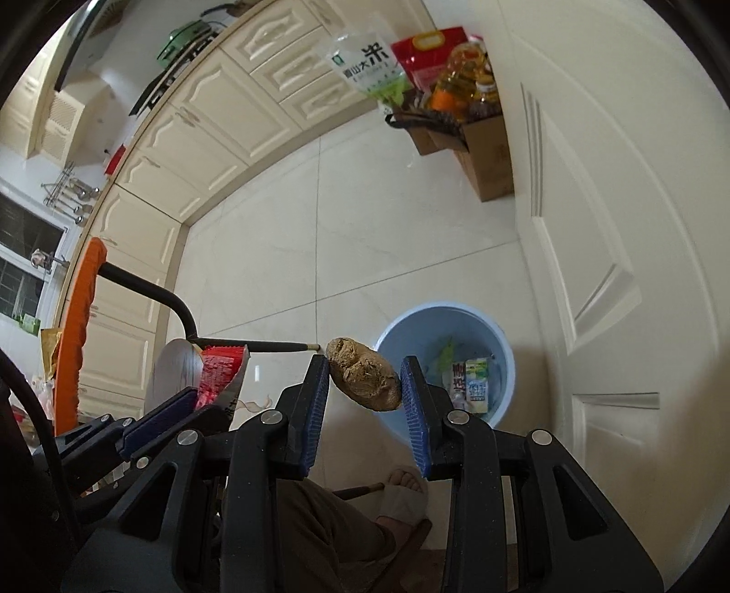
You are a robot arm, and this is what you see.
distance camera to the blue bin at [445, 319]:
48.2 centimeters.
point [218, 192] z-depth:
149.8 centimeters.
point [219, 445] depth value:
6.5 centimeters.
